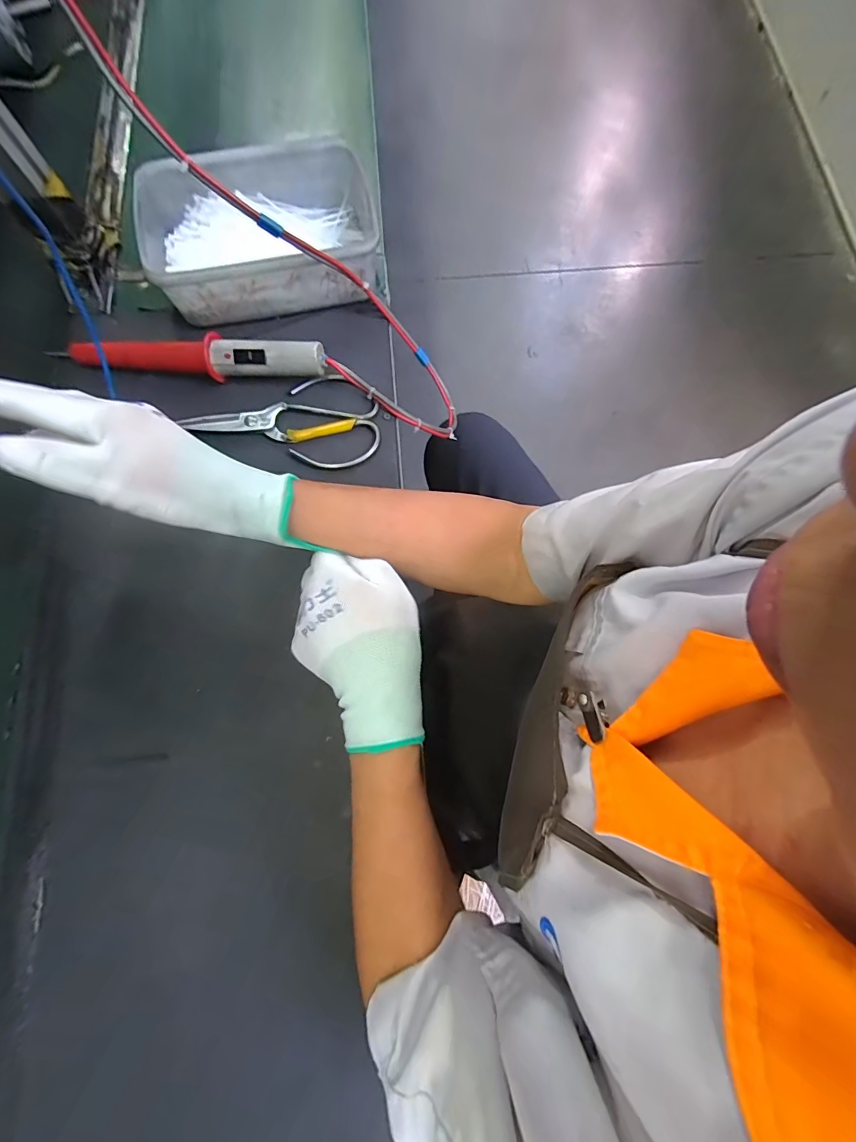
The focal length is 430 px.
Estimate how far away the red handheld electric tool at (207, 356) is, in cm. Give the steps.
Edge pixels: (71, 344), (327, 369)
Actual size across the view ≈ 25.2 cm
Size in the image = √((327 - 71)² + (369 - 344)²) = 257 px
Depth = focal length × actual size / size in the image = 430 × 25.2 / 257 = 42.2 cm
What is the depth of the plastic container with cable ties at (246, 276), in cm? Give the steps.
Edge pixels: (136, 249), (375, 213)
Actual size across the view ≈ 24.6 cm
Size in the image = √((375 - 136)² + (249 - 213)²) = 242 px
Depth = focal length × actual size / size in the image = 430 × 24.6 / 242 = 43.7 cm
